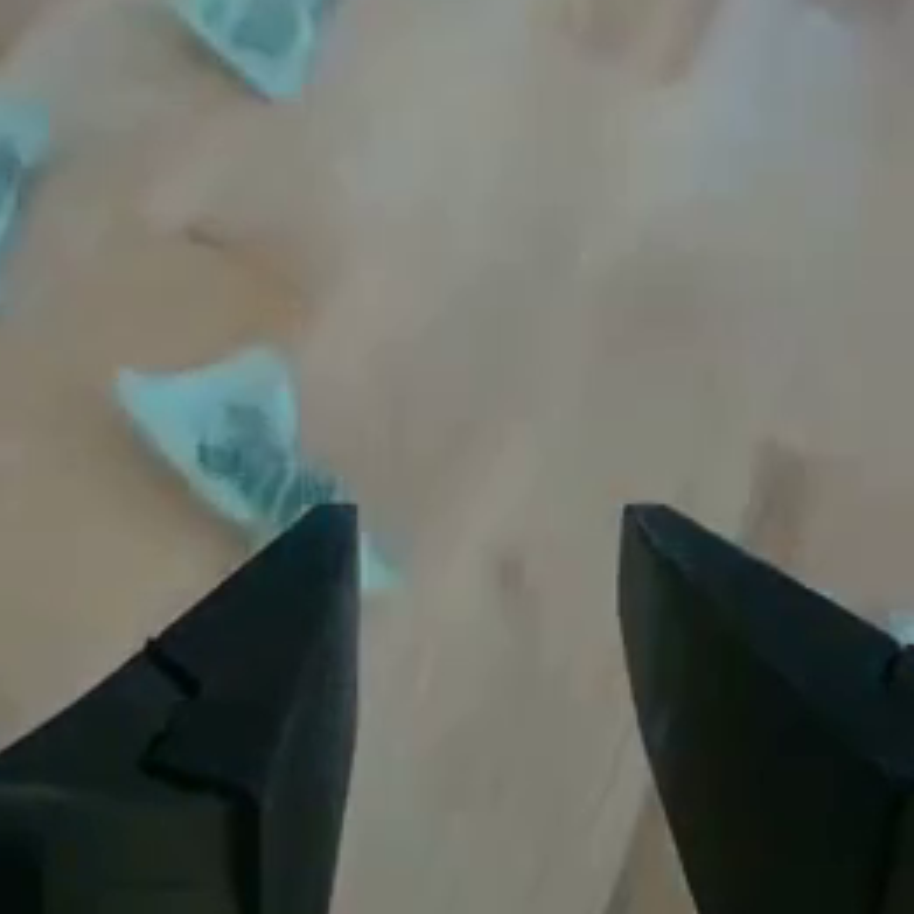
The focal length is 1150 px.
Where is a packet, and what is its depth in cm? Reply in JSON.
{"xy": [215, 414], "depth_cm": 20.1}
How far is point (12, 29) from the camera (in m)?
0.25
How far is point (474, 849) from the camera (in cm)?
17.3
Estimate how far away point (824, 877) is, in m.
0.07
